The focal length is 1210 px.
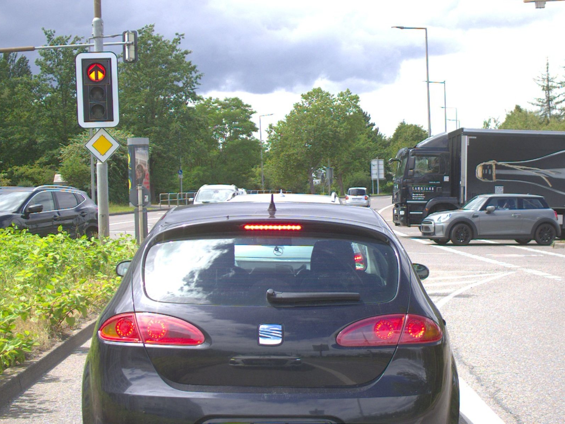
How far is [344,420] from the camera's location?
196 inches

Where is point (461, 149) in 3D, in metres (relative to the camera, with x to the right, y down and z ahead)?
(5.65, -1.96, 38.22)

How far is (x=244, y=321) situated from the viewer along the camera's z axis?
5.17 meters

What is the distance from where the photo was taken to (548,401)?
8.94 metres

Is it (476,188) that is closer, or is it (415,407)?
(415,407)

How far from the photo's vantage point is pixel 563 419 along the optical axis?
8.19 m

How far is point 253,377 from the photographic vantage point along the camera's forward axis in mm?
5070

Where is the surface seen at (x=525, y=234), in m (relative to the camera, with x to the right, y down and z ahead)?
(6.73, 0.60, 33.48)

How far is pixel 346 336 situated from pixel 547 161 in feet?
111

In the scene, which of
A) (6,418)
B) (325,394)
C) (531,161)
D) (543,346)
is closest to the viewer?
(325,394)

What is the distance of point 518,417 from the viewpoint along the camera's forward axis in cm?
826

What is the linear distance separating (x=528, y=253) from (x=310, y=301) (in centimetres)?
2418

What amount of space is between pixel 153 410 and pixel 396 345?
106cm

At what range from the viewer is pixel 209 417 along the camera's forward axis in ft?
16.2

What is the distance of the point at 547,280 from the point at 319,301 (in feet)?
51.5

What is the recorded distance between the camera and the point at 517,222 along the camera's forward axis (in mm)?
33391

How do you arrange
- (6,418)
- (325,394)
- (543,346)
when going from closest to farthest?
(325,394)
(6,418)
(543,346)

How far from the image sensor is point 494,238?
33350mm

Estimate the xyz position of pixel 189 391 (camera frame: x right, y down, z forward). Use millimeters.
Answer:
(-391, 752, 5112)

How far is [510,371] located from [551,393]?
1.13m

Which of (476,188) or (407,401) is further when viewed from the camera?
(476,188)

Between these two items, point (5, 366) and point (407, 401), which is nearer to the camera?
point (407, 401)

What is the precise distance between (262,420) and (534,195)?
1170 inches
